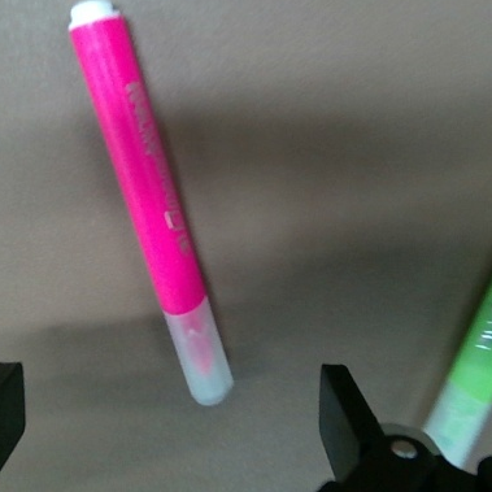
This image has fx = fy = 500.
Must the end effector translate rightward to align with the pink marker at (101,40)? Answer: No.
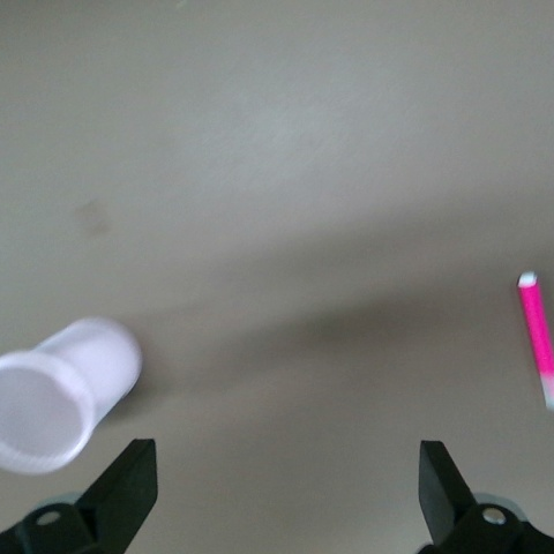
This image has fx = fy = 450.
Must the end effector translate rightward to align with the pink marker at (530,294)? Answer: Yes.
